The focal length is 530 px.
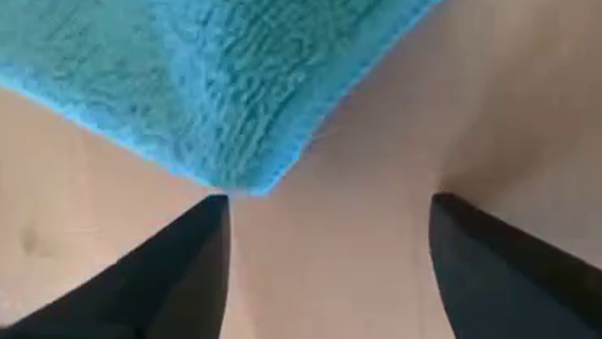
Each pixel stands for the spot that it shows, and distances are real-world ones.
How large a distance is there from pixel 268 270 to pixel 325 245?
0.063 ft

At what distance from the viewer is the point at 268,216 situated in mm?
129

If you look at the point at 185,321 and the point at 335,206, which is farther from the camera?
the point at 335,206

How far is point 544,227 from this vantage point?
0.10 meters

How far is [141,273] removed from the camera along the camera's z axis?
7.5cm

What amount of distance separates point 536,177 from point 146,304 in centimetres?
7.2

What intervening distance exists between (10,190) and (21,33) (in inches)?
2.41

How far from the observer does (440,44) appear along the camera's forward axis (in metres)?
0.10

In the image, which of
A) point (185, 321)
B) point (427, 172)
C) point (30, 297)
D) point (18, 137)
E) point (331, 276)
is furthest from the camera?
point (30, 297)

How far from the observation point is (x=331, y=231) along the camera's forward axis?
0.402 feet

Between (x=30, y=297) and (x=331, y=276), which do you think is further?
(x=30, y=297)

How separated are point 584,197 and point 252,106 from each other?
0.218ft

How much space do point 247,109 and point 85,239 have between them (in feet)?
0.28

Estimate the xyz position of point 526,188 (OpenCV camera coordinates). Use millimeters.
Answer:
(42, 3, 100)

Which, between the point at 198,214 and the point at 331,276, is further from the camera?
the point at 331,276

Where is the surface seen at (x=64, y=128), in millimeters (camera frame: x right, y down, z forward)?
(-70, -12, 150)

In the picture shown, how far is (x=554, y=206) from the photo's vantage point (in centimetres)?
9.9

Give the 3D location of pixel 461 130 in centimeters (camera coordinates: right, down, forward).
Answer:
(3.0, -0.8, 10.1)

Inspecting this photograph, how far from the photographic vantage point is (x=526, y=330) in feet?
0.25

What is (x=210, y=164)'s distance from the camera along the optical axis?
12.4 centimetres

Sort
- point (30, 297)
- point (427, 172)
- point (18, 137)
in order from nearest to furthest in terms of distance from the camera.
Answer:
point (427, 172) → point (18, 137) → point (30, 297)

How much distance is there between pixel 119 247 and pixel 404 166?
0.311 ft

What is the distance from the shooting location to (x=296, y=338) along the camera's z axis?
140 mm
